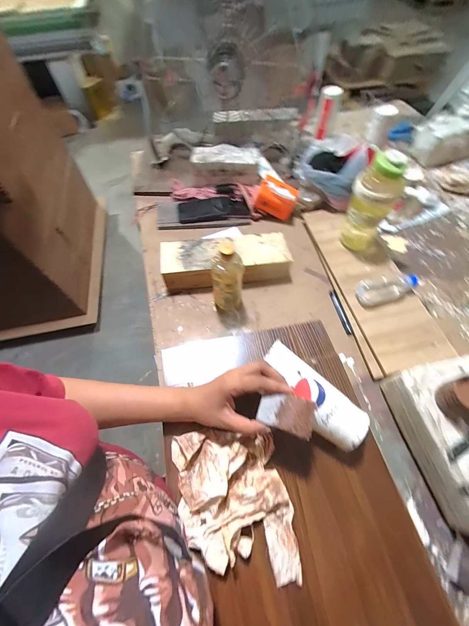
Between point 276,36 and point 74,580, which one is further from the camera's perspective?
point 276,36

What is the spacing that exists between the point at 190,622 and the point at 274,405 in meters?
0.204

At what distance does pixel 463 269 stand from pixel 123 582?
96.9cm

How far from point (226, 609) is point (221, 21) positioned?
4.091ft

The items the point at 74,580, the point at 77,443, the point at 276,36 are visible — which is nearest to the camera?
the point at 74,580

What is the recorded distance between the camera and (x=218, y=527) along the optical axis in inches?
12.56

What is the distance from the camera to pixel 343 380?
0.460 metres

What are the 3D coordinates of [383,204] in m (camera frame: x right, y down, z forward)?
(0.356, -0.259, 0.611)

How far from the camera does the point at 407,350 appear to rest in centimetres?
58.6

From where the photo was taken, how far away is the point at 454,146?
0.852 m

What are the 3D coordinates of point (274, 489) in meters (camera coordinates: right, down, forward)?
(0.055, 0.239, 0.346)

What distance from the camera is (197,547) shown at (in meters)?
0.314

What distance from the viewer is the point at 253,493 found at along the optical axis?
336 millimetres

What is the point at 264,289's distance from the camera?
0.722 m

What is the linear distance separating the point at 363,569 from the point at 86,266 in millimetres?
1982

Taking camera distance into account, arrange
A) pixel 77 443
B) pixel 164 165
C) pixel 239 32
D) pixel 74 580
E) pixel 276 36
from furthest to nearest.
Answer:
pixel 276 36
pixel 164 165
pixel 239 32
pixel 77 443
pixel 74 580

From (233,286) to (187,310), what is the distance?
0.160 m

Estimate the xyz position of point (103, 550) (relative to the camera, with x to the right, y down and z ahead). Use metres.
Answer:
(-0.099, 0.180, 0.193)

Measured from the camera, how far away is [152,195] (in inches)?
37.31

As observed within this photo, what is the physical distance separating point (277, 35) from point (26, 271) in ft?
6.004

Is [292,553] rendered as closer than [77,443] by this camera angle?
No

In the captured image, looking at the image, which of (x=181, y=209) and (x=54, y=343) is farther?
(x=54, y=343)

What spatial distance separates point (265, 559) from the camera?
0.326 m
